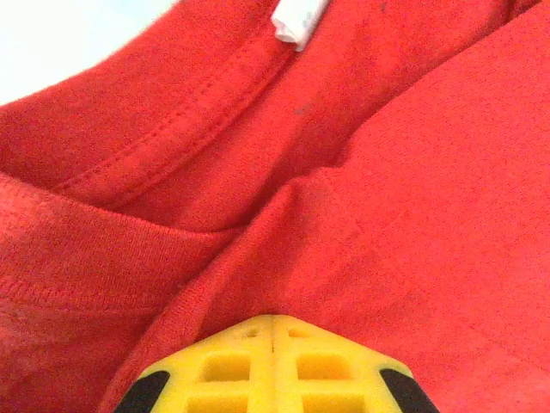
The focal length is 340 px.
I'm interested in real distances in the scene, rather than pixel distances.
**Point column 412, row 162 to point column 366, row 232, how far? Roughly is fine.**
Approximately 2 cm.

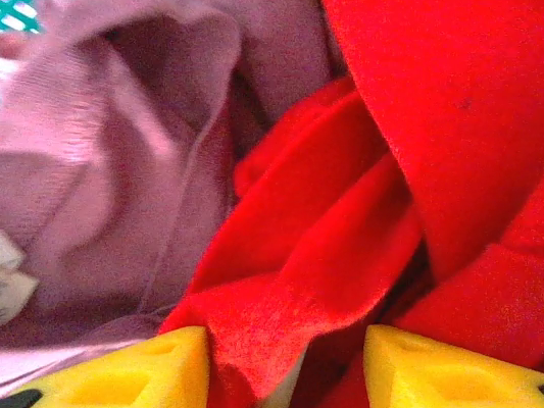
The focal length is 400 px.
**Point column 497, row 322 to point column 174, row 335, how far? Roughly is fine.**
Approximately 6 cm.

